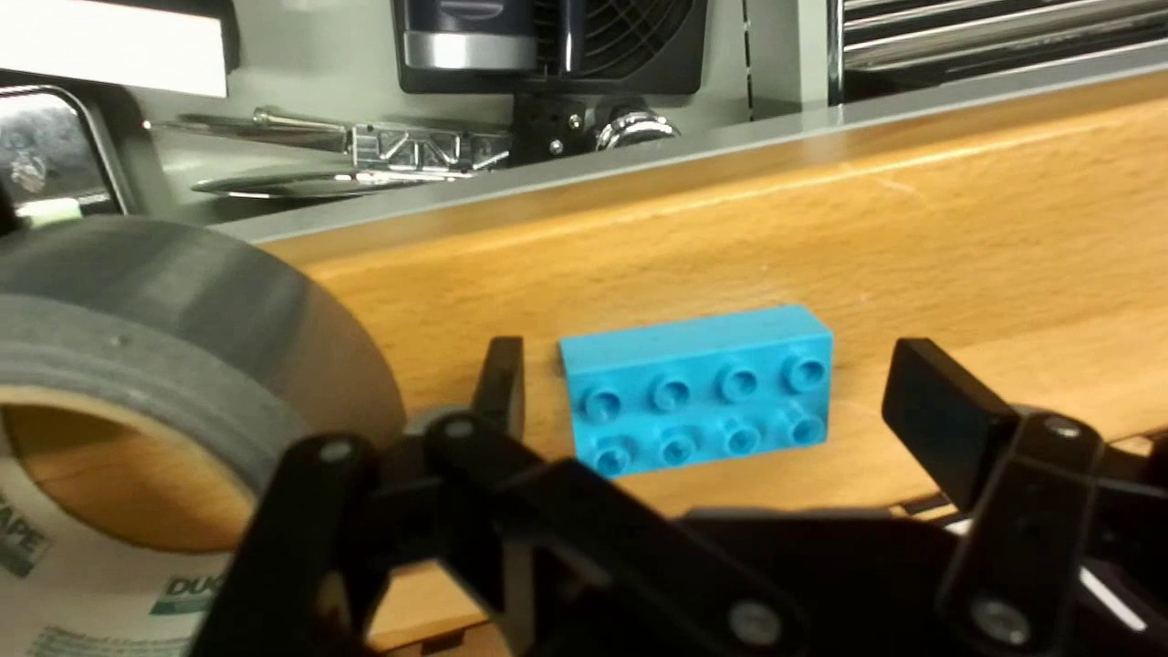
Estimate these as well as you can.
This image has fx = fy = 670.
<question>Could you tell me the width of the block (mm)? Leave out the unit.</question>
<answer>35</answer>
